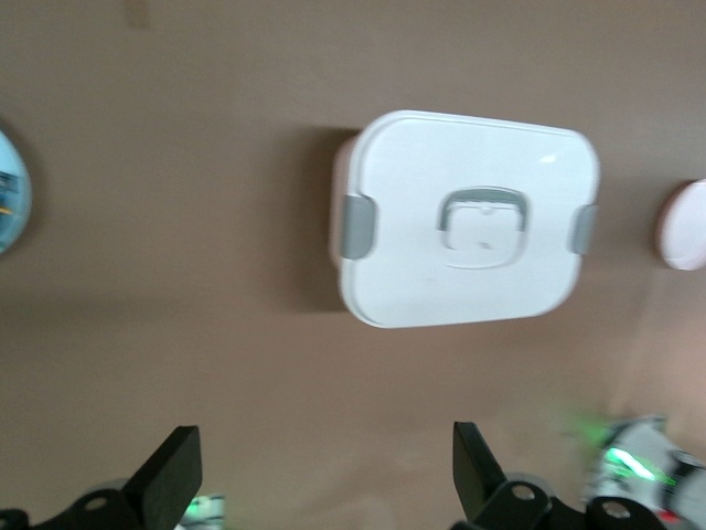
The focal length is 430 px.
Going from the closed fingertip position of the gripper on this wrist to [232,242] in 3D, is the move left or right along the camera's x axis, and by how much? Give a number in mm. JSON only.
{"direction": "left", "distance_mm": 151}

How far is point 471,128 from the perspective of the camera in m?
0.45

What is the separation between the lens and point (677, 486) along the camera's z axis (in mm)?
860

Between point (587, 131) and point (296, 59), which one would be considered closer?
point (296, 59)

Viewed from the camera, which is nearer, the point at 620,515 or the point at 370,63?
the point at 620,515

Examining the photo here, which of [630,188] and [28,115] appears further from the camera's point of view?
[630,188]

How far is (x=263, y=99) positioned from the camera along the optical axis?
20.35 inches

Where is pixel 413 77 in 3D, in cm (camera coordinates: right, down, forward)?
(7.6, -25.8, 57.3)

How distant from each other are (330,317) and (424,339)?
0.17 m

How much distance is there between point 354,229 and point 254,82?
0.23m

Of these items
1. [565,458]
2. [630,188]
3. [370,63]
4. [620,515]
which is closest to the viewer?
[620,515]

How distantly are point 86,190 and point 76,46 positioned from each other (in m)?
0.15

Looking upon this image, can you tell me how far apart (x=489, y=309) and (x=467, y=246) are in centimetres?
9.7

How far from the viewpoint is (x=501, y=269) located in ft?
1.73

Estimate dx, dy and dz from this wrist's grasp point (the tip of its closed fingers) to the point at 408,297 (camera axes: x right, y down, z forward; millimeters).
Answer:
(69, -31, 321)

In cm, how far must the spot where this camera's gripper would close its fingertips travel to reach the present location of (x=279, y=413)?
52.3

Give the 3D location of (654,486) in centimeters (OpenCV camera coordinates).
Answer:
(62.4, 45.3, 88.7)

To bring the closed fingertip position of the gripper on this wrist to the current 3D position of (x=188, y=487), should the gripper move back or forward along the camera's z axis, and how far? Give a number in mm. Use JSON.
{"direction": "back", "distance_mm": 27}

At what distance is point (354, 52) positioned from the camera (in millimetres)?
538

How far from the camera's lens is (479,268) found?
0.51 meters

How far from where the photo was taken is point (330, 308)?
63.0 cm

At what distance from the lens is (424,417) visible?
2.482 feet

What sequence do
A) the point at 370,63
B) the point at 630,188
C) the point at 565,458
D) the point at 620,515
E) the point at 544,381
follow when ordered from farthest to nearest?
the point at 565,458 > the point at 544,381 > the point at 630,188 > the point at 370,63 > the point at 620,515

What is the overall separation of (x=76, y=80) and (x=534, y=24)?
0.60m

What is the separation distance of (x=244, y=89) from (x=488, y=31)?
1.143 feet

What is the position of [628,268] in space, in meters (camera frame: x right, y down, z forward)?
(0.533, -0.002, 0.832)

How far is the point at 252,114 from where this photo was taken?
51.7 cm
